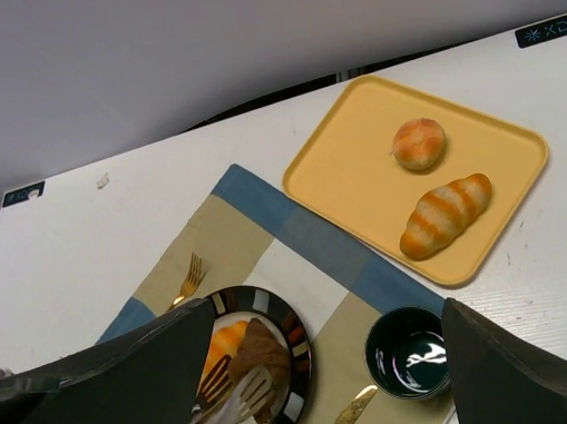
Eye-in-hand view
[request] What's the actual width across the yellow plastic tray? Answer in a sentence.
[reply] The yellow plastic tray has a width of 21.9cm.
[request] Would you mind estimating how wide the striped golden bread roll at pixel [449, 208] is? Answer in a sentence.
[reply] From the image, the width of the striped golden bread roll at pixel [449, 208] is estimated at 6.1cm.
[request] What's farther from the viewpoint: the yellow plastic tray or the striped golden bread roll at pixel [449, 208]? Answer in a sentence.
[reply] Between the yellow plastic tray and the striped golden bread roll at pixel [449, 208], the object deeper in the scene is the yellow plastic tray.
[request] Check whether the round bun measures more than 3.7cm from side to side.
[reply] yep
